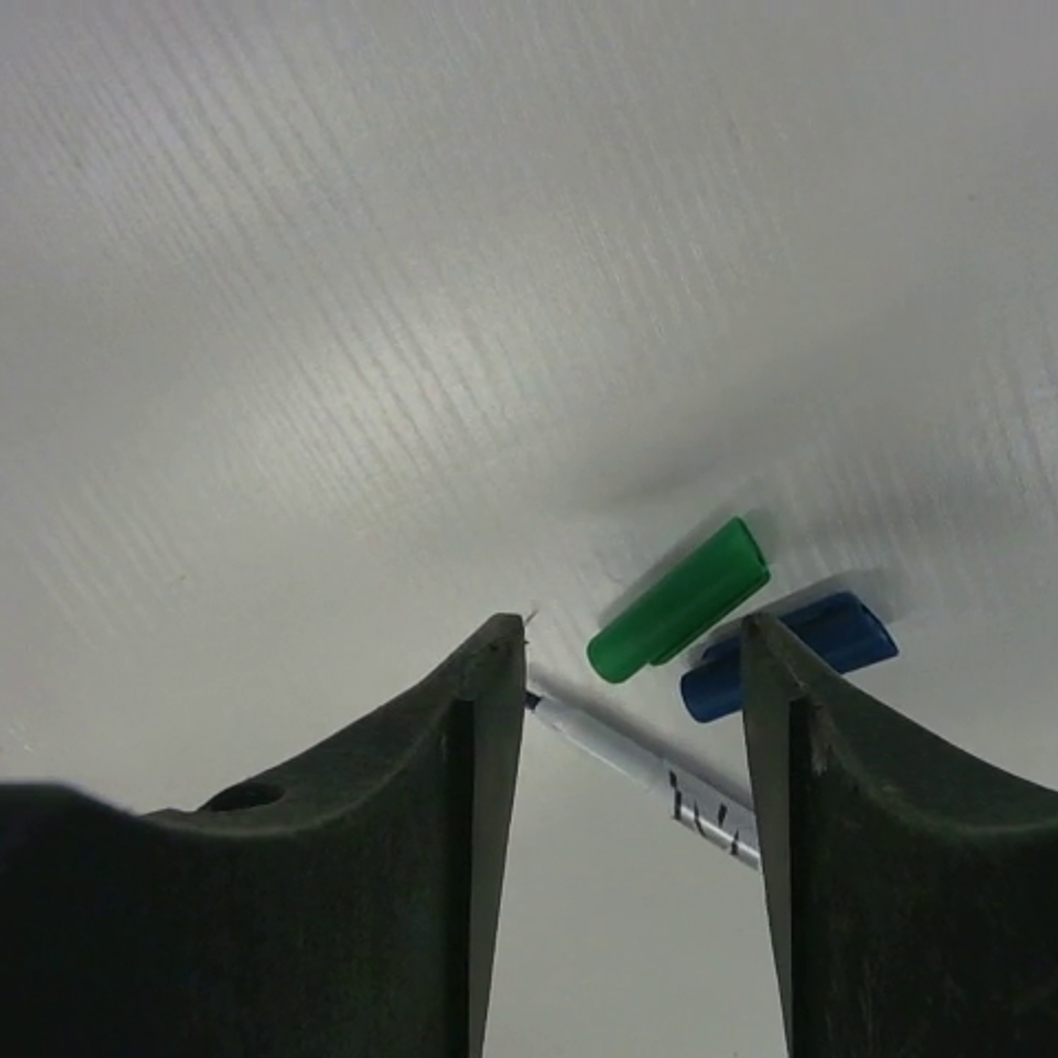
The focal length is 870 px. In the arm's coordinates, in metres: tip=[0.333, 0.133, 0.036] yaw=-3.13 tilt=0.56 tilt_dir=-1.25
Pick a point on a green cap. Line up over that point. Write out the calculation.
Green cap: at (679, 602)
Where the gripper would land: (650, 589)
Error right in the image: about 0.005 m
Error up in the image: about -0.001 m
Image right, in the arm's axes = (cos(yaw), sin(yaw)) = (cos(-3.13), sin(-3.13)) = (-1.000, -0.012)
Image up, in the arm's axes = (-sin(yaw), cos(yaw)) = (0.012, -1.000)
Move = error right * image right + error up * image up = 0.005 * (-1.000, -0.012) + (-0.001) * (0.012, -1.000) = (-0.005, 0.001) m
Goal = tip + move = (0.333, 0.133) + (-0.005, 0.001) = (0.328, 0.134) m
Length of the move = sqrt((-0.005)^2 + 0.001^2) = 0.005 m
Lined up before the move (within 0.02 m)? 0.005 < 0.02, so yes
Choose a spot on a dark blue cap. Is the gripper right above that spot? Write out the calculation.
Dark blue cap: at (845, 633)
Where the gripper would land: (650, 589)
Error right in the image: about 0.036 m
Error up in the image: about -0.005 m
Image right, in the arm's axes = (cos(yaw), sin(yaw)) = (cos(-3.13), sin(-3.13)) = (-1.000, -0.012)
Image up, in the arm's axes = (-sin(yaw), cos(yaw)) = (0.012, -1.000)
Move = error right * image right + error up * image up = 0.036 * (-1.000, -0.012) + (-0.005) * (0.012, -1.000) = (-0.036, 0.005) m
Goal = tip + move = (0.333, 0.133) + (-0.036, 0.005) = (0.297, 0.138) m
Length of the move = sqrt((-0.036)^2 + 0.005^2) = 0.036 m
Lined up (within 0.02 m)? 0.036 >= 0.02, so no
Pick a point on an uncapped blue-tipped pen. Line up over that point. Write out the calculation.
Uncapped blue-tipped pen: at (633, 761)
Where the gripper would land: (650, 589)
Error right in the image: about -0.006 m
Error up in the image: about -0.044 m
Image right, in the arm's axes = (cos(yaw), sin(yaw)) = (cos(-3.13), sin(-3.13)) = (-1.000, -0.012)
Image up, in the arm's axes = (-sin(yaw), cos(yaw)) = (0.012, -1.000)
Move = error right * image right + error up * image up = -0.006 * (-1.000, -0.012) + (-0.044) * (0.012, -1.000) = (0.005, 0.044) m
Goal = tip + move = (0.333, 0.133) + (0.005, 0.044) = (0.338, 0.177) m
Length of the move = sqrt(0.005^2 + 0.044^2) = 0.044 m
Lined up before the move (within 0.02 m)? 0.044 >= 0.02, so no
